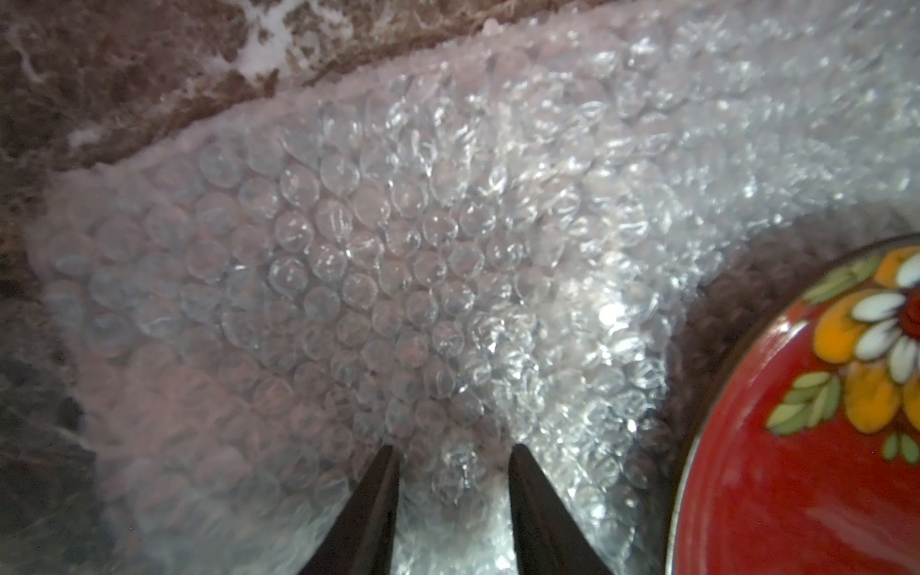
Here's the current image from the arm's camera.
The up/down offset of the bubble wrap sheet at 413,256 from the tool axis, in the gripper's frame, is 2.0 in up.
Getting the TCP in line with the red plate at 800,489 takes 4.4 in to the right and 0.6 in down.
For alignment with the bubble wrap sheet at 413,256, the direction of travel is left.
